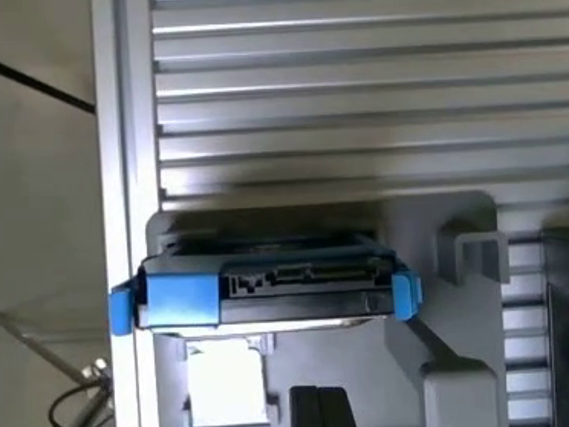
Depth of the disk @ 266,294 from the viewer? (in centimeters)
22.5 cm.
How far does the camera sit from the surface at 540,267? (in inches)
Estimated at 15.0 in.
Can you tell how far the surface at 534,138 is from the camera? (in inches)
Roughly 14.9 in from the viewpoint.
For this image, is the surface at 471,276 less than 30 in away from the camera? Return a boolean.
true
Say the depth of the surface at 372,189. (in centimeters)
Looks like 37.7 cm.
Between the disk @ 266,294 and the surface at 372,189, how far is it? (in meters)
My estimate is 0.171 m.
